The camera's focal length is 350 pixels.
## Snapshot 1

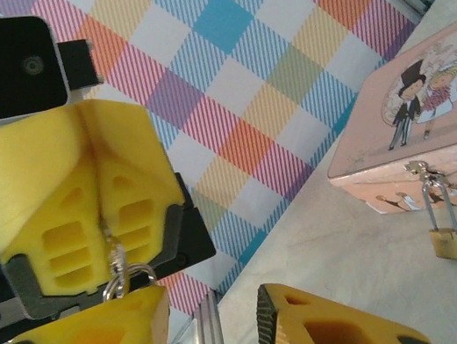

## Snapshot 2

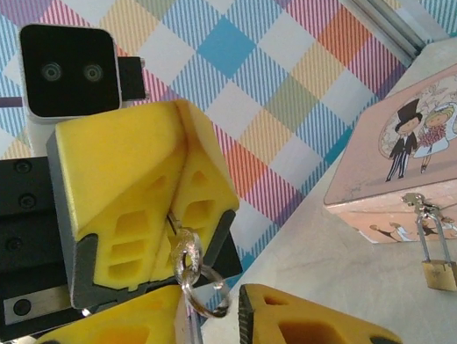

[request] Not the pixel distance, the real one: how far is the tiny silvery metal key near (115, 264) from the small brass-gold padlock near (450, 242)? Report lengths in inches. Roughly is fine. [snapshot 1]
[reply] Roughly 13 inches
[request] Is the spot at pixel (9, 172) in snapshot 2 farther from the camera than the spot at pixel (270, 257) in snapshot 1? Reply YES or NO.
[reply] NO
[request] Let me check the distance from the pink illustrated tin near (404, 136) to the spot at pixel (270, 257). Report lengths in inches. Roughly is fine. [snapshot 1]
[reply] Roughly 14 inches
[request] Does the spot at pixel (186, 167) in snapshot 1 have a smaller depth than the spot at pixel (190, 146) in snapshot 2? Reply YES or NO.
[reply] NO
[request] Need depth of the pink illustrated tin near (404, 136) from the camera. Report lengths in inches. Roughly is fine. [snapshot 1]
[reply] Roughly 14 inches
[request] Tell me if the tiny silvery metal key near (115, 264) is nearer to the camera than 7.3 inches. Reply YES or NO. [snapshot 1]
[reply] YES
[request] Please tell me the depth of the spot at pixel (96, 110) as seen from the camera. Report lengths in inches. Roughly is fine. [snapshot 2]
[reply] Roughly 6 inches
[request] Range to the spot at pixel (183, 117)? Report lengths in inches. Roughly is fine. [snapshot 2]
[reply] Roughly 3 inches
